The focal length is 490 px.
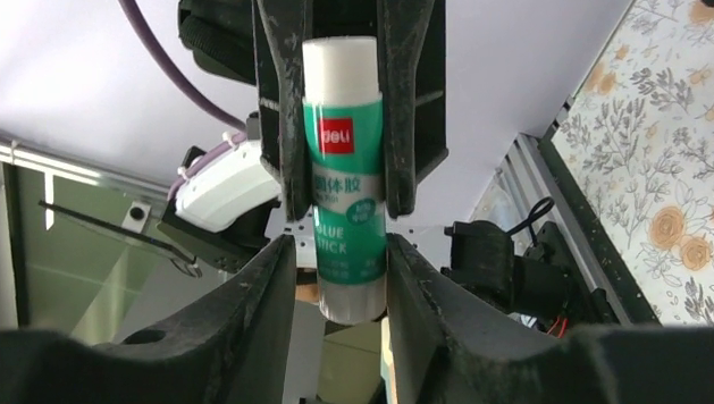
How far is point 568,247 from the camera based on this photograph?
576 mm

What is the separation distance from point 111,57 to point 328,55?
745 mm

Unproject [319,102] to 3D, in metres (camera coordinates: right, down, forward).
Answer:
(-0.009, -0.023, 0.114)

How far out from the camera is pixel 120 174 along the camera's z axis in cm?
85.8

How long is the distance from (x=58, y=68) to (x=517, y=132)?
0.73 meters

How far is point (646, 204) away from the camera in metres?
0.47

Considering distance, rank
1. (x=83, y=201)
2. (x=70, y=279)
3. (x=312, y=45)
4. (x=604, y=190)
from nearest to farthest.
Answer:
(x=312, y=45) → (x=604, y=190) → (x=83, y=201) → (x=70, y=279)

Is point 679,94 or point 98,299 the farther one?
point 98,299

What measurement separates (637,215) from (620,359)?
518 millimetres

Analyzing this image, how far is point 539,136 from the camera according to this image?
30.92 inches

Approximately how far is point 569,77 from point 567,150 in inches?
5.84

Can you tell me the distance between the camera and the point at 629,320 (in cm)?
46.5

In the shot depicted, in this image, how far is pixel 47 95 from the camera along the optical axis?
776mm

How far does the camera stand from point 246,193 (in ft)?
1.37

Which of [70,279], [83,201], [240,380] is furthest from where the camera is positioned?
[70,279]

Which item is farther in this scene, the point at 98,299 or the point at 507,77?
the point at 98,299

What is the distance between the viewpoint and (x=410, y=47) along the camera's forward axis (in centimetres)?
14.0

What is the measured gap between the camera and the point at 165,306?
8.028 feet

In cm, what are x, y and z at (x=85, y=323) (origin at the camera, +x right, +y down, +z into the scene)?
(-200.1, 89.8, 357.5)

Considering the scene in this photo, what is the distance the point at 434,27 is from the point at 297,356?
8.449 ft

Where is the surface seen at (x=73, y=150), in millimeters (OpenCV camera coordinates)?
(-498, -91, 838)

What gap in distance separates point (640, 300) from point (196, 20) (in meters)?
0.44

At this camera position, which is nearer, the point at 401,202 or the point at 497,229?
the point at 401,202
